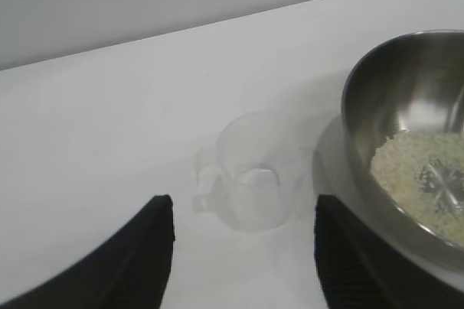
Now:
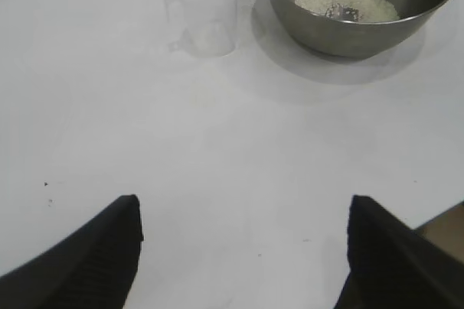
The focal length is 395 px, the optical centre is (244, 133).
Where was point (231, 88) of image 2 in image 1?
[278, 295]
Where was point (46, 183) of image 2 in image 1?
out of view
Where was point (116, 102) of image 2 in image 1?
hidden
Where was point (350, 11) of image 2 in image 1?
[457, 176]
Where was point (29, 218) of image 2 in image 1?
out of view
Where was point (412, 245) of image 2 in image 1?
on the gripper
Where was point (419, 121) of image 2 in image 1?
out of view
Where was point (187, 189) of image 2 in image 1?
out of view
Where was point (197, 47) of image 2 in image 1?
[235, 211]
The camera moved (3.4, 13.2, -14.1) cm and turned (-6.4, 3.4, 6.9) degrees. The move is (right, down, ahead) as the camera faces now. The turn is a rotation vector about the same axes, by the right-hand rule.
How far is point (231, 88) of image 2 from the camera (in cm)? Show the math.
In image 1: (278, 295)
Lens distortion: small
With the camera's turn undone = (278, 295) rotated by (6.4, -3.4, -6.9) degrees = (269, 241)
Disparity in y = 241 − 88 = 153 px
Pixels from centre = 241 − 133 = 108 px
Depth = (focal length × move down − pixels from centre × move ahead) / disparity = (395 × 13.2 − 108 × (-14.1)) / 153 = (5214 − (-1522.8)) / 153 = 6736.8 / 153 = 44.0 cm
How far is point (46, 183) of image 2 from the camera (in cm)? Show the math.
In image 1: out of view, so can't triangulate
Estimated depth ≈ 37.7 cm
